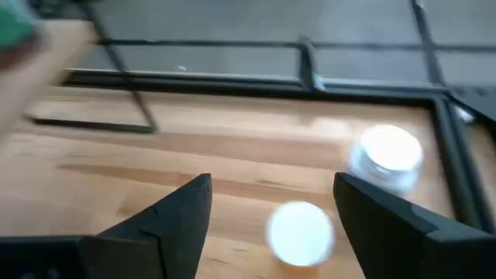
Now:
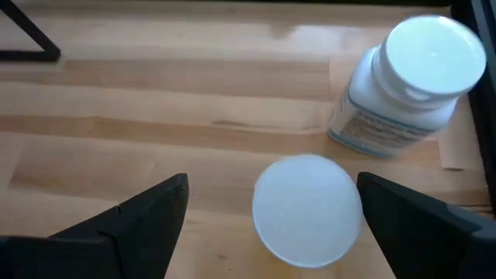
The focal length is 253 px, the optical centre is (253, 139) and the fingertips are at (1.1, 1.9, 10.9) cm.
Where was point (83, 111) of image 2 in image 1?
[169, 167]
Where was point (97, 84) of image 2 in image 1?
[180, 150]
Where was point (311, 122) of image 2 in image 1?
[324, 185]
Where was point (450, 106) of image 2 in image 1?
[407, 179]
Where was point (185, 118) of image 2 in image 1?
[237, 177]
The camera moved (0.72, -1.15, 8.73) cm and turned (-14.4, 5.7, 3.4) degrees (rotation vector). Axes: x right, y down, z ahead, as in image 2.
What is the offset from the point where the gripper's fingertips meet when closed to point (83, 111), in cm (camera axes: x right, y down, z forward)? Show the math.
In image 1: (169, 167)
Lens distortion: small
Without the rotation = (169, 167) rotated by (14.4, -5.7, -3.4) degrees = (140, 109)
Shift in x = 140 - 83 = 57 px
Pixels from centre = 140 - 253 = -113 px
Depth = (focal length * move right - pixels from centre * move ahead) / shift = (253 * 0.72 - (-113) * 8.73) / 57 = (182.16 - (-986.49)) / 57 = 1168.65 / 57 = 20.5 cm
Right of the camera = (x - centre x) * depth / focal length = (83 - 253) * 20.5 / 253 = -13.8 cm
Down from the camera = (y - centre y) * depth / focal length = (111 - 139) * 20.5 / 253 = -2.3 cm
Offset = (right, down, depth) - fingertips = (-13.8, -2.3, 20.5) - (1.1, 1.9, 10.9) = (-14.9, -4.2, 9.6) cm
Between the fingers? no
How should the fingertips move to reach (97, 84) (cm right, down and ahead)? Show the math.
In image 1: (180, 150)
Lens distortion: small
Without the rotation = (180, 150) rotated by (14.4, -5.7, -3.4) degrees = (149, 90)
Shift in x = 149 - 97 = 52 px
Pixels from centre = 149 - 253 = -104 px
Depth = (focal length * move right - pixels from centre * move ahead) / shift = (253 * 0.72 - (-104) * 8.73) / 52 = (182.16 - (-907.92)) / 52 = 1090.08 / 52 = 21.0 cm
Right of the camera: about -13.1 cm
Down from the camera: about -4.7 cm
Offset = (right, down, depth) - fingertips = (-13.1, -4.7, 21.0) - (1.1, 1.9, 10.9) = (-14.2, -6.6, 10.1) cm
Between the fingers? no
